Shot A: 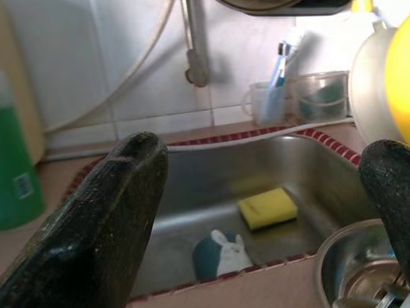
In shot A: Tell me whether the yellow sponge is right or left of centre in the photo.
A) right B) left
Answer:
A
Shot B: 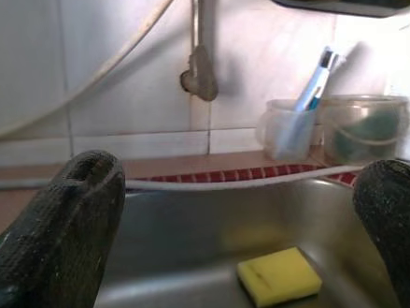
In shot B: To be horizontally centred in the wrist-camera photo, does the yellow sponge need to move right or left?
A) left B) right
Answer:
A
